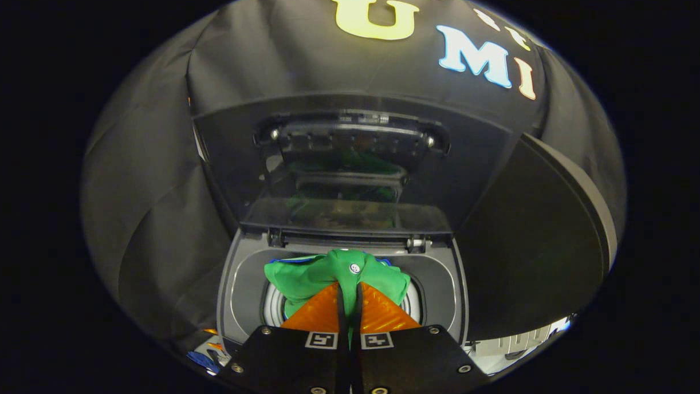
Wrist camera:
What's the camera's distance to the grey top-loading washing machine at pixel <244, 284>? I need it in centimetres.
around 23.1 cm

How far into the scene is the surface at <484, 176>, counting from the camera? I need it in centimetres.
around 19.3 cm

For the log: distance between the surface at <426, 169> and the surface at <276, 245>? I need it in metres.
around 0.250 m

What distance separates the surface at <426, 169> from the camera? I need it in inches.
around 7.5 in

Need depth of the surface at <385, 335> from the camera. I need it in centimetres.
around 5.8 cm

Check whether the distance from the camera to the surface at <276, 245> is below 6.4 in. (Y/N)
N

